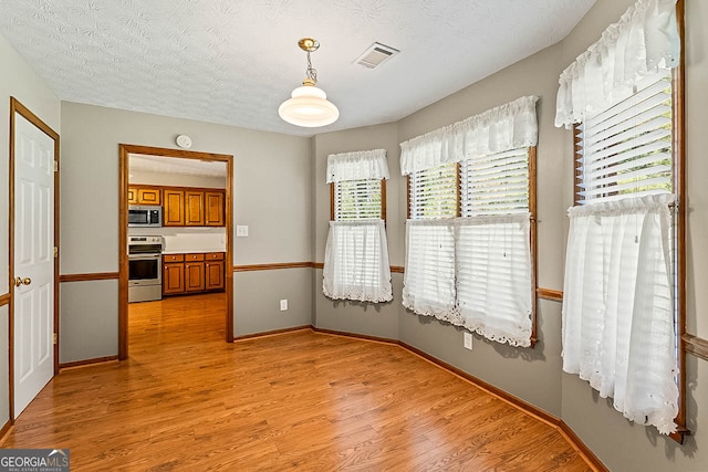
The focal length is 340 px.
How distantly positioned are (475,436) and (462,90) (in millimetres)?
2628

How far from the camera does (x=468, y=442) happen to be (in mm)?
2049

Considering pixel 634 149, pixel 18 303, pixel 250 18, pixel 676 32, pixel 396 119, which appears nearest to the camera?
pixel 676 32

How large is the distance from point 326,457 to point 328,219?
8.92ft

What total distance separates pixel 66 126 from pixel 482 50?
367cm

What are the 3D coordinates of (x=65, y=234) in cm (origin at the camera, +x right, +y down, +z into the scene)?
(-268, -1, 316)

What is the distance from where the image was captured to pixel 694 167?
130 cm

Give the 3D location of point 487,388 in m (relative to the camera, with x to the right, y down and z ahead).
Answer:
(1.06, 1.22, 2.71)

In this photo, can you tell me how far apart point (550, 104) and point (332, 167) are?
7.78 feet

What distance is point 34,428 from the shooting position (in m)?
2.18

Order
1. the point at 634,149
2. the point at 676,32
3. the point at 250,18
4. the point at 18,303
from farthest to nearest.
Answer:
the point at 18,303
the point at 250,18
the point at 634,149
the point at 676,32

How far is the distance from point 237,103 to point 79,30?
1.30 m

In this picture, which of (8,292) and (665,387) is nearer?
(665,387)

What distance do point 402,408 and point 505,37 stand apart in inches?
102

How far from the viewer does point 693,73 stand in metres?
1.30

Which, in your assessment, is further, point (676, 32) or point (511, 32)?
point (511, 32)

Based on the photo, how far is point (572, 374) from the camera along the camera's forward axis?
2.02m

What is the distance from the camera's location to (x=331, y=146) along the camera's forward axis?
414cm

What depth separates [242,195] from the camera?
13.1 ft

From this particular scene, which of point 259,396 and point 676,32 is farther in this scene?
point 259,396

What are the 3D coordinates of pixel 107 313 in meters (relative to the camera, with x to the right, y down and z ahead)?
(-2.42, 0.76, 3.34)

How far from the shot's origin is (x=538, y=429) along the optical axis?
2178 mm

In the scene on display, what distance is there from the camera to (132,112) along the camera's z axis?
343 cm
